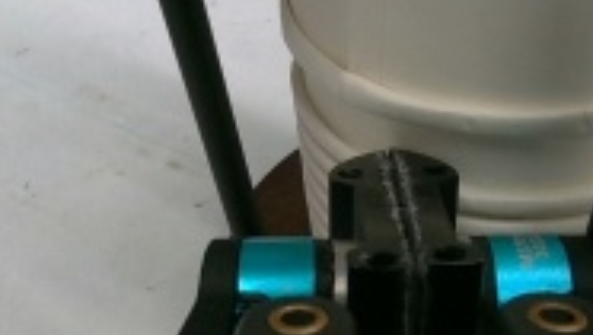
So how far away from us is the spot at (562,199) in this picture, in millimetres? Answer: Maybe 91 millimetres.
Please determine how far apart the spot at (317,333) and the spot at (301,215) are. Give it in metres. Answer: Around 0.097 metres, point to point.
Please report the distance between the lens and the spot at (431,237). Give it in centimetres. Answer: Depth: 7.4 centimetres.
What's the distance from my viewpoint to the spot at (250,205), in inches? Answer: Estimated at 5.0 inches.
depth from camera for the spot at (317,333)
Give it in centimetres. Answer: Roughly 6.3 centimetres from the viewpoint.
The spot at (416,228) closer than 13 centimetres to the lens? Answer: yes
